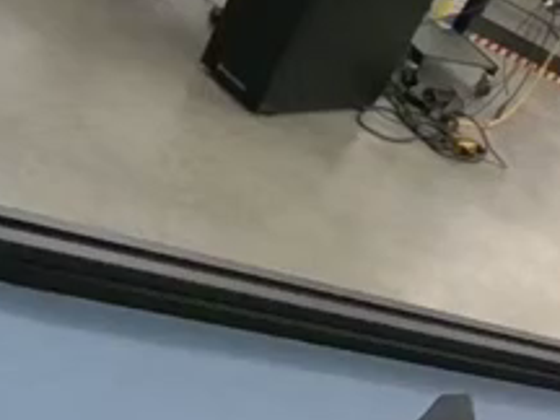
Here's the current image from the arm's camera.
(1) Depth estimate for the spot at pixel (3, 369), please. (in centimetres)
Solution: Approximately 29.3 centimetres
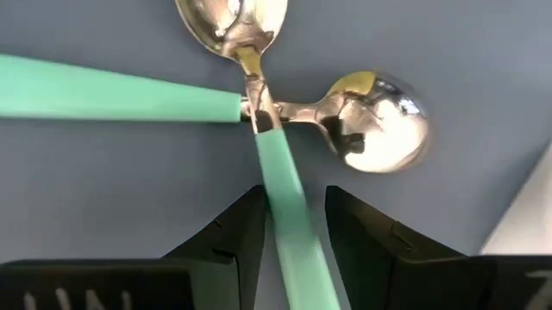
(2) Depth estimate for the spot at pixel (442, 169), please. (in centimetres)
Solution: Approximately 11.6 centimetres
